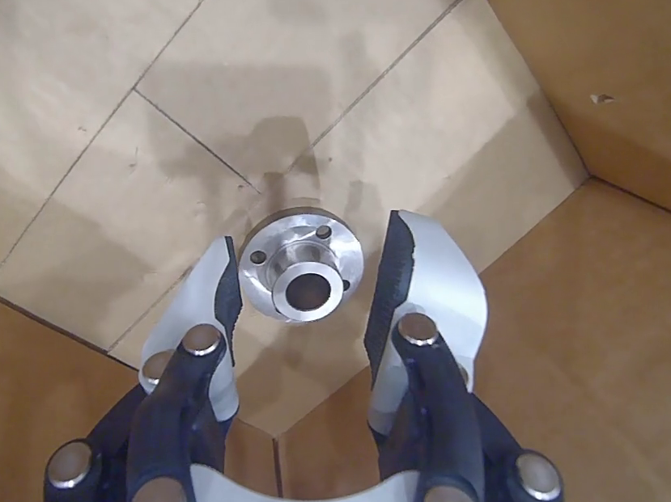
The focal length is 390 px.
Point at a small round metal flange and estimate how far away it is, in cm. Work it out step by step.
Pixel: (299, 264)
Edge pixels: (258, 225), (339, 305)
Apparent size = √((339 - 258)² + (305 - 225)²) = 114 px
Real size ≈ 4.6 cm
Distance = focal length · real size / apparent size = 390 · 4.6 / 114 = 15.7 cm
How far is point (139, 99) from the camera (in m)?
0.13
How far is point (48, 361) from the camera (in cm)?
15.6
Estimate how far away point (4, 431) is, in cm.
12.6
